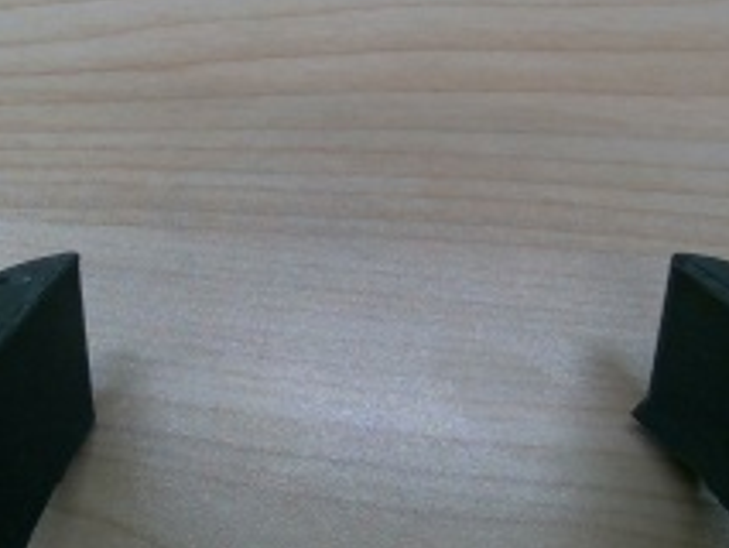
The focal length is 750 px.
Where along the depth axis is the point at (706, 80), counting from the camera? 136 millimeters
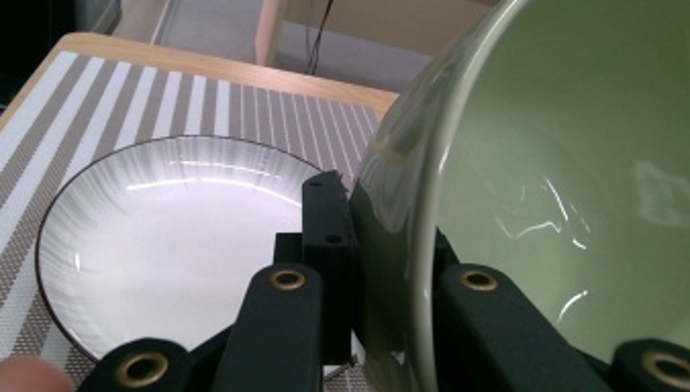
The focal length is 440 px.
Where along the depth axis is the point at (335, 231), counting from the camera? 84 millimeters
